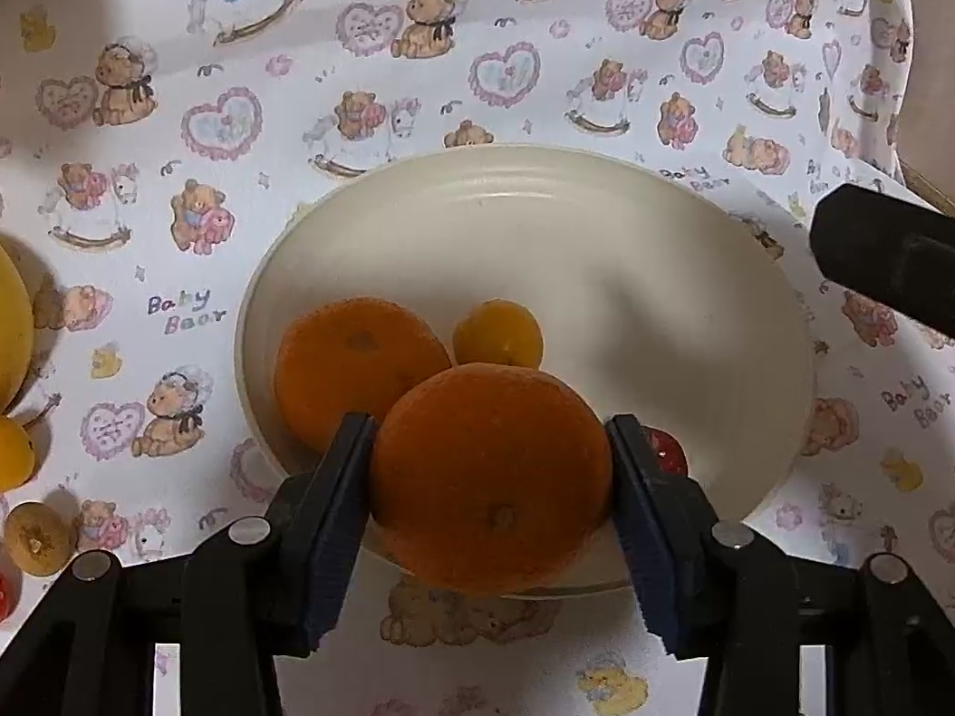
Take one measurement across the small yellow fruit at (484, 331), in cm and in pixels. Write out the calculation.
Real span ≈ 2.7 cm
Opposite edges: (454, 330), (542, 335)
Span in the image = sqrt((542 - 454)^2 + (335 - 330)^2) = 88 px
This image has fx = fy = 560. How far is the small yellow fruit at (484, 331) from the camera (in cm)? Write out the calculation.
Distance = focal length * real span / span in the image = 560 * 2.7 / 88 = 17.2 cm
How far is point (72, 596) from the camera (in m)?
0.053
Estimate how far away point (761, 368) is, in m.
0.175
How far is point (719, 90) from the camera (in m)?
0.307
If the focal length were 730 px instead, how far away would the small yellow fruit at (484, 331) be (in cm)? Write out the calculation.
Distance = focal length * real span / span in the image = 730 * 2.7 / 88 = 22.4 cm
